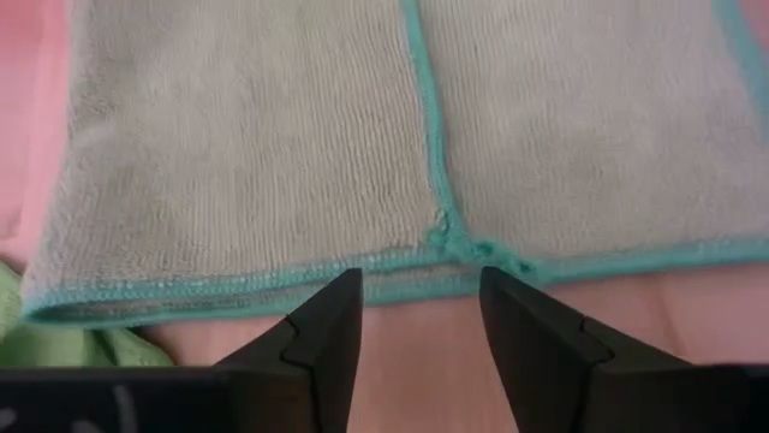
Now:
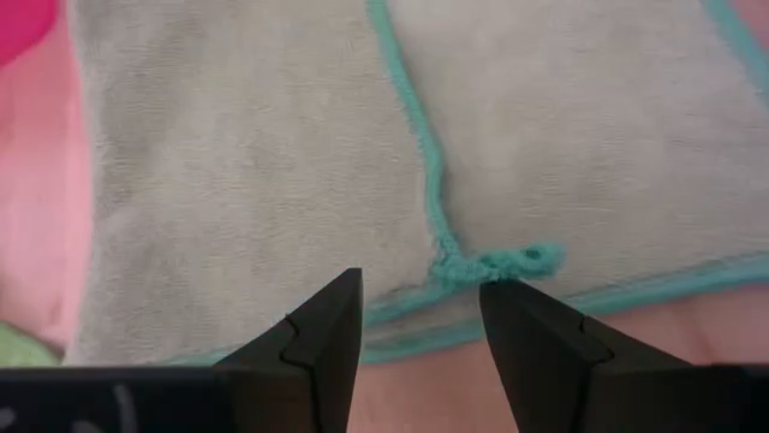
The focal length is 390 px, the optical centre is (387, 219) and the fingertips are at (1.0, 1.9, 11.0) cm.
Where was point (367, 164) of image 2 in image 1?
[368, 113]
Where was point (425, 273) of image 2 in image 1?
[422, 237]
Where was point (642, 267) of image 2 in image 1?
[621, 242]
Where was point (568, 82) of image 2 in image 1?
[578, 63]
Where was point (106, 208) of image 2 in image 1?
[83, 120]
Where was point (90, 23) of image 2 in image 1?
out of view
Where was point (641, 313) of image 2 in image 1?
[613, 282]
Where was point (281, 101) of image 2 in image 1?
[285, 36]
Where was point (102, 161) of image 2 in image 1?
[81, 71]
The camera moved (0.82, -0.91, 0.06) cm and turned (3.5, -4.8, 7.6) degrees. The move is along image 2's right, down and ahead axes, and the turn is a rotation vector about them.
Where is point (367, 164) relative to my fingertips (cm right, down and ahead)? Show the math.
Match in image 1: (368, 113)
Lens distortion: small
Corrected for the turn = (368, 113) rotated by (-3.5, 4.8, -7.6) degrees = (389, 140)
Parallax in y = 140 - 164 = -24 px
Pixels from centre = 140 - 219 = -79 px
Depth = (focal length · move down - pixels from centre · move ahead) / parallax = (390 · (-0.91) - (-79) · 0.06) / (-24) = (-354.9 - (-4.74)) / (-24) = -350.16 / (-24) = 14.6 cm
Right of the camera = (x - centre x) · depth / focal length = (367 - 387) · 14.6 / 390 = -0.7 cm
Down from the camera = (y - centre y) · depth / focal length = (164 - 219) · 14.6 / 390 = -2.1 cm
Offset = (right, down, depth) - fingertips = (-0.7, -2.1, 14.6) - (1.0, 1.9, 11.0) = (-1.7, -4.0, 3.6) cm
Between the fingers? no
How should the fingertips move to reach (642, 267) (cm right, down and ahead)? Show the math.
Match in image 1: (621, 242)
Lens distortion: small
Corrected for the turn = (621, 242) rotated by (-3.5, 4.8, -7.6) degrees = (671, 233)
Parallax in y = 233 - 267 = -34 px
Pixels from centre = 233 - 219 = 14 px
Depth = (focal length · move down - pixels from centre · move ahead) / parallax = (390 · (-0.91) - 14 · 0.06) / (-34) = (-354.9 - 0.84) / (-34) = -355.74 / (-34) = 10.5 cm
Right of the camera = (x - centre x) · depth / focal length = (642 - 387) · 10.5 / 390 = 6.9 cm
Down from the camera = (y - centre y) · depth / focal length = (267 - 219) · 10.5 / 390 = 1.3 cm
Offset = (right, down, depth) - fingertips = (6.9, 1.3, 10.5) - (1.0, 1.9, 11.0) = (5.9, -0.6, -0.5) cm
Between the fingers? no
